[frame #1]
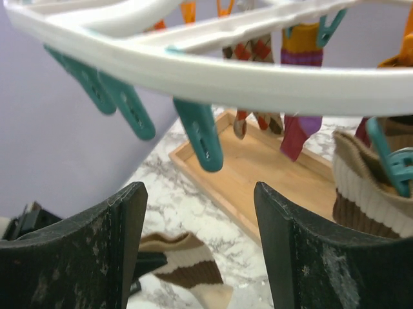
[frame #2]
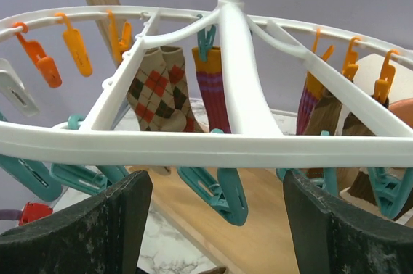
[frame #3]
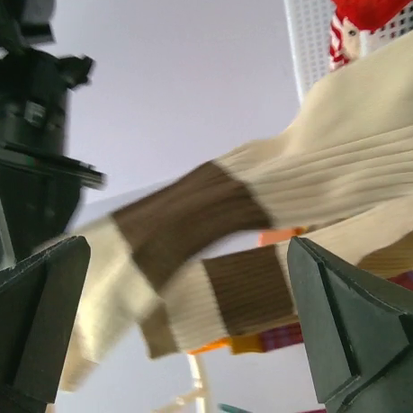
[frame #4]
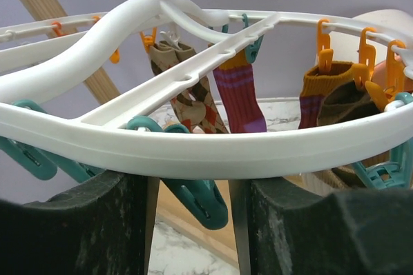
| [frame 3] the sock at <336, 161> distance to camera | 18 centimeters |
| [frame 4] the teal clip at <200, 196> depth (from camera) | 11 centimeters |
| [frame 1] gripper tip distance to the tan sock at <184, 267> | 14 centimeters |
